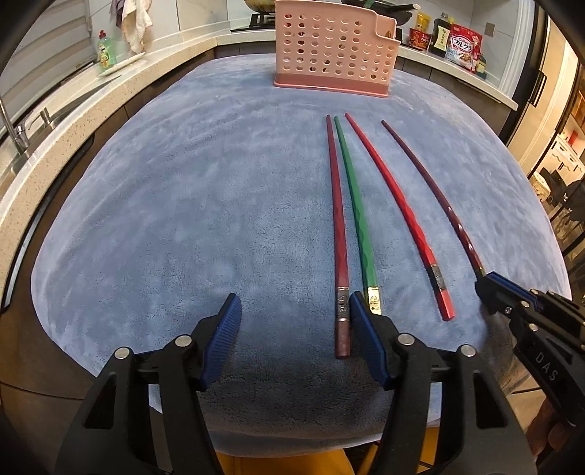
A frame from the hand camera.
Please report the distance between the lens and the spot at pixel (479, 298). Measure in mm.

121

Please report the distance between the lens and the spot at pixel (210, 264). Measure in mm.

131

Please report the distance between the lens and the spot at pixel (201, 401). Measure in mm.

89

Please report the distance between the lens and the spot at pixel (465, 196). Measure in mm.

178

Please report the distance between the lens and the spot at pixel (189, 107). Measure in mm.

249

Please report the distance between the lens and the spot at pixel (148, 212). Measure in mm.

151

